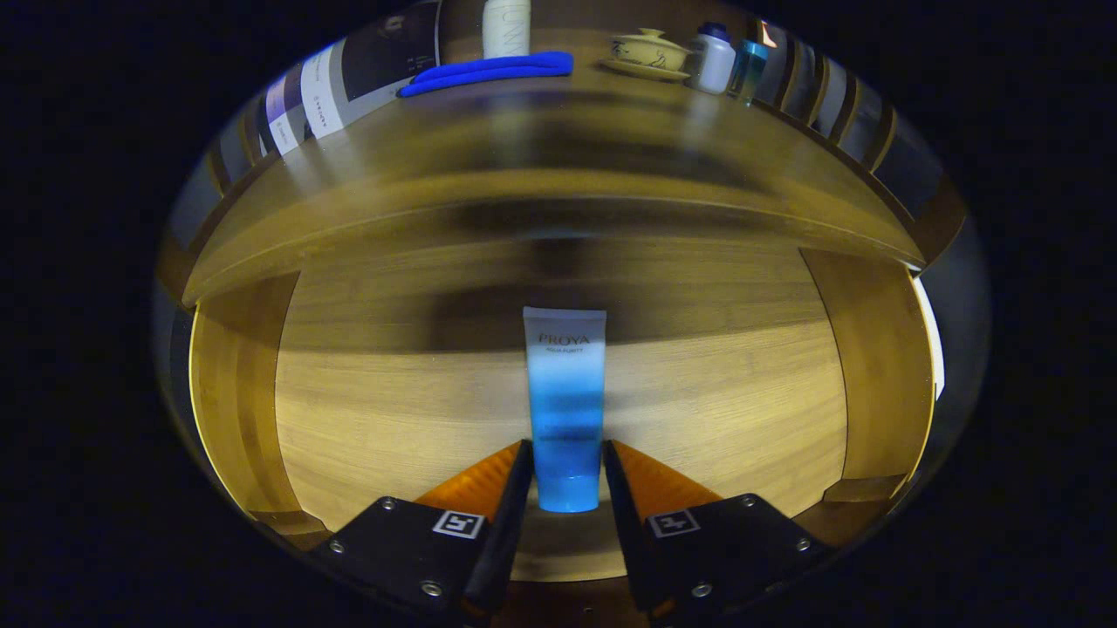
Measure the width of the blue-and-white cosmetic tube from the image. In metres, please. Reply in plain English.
Probably around 0.037 meters.
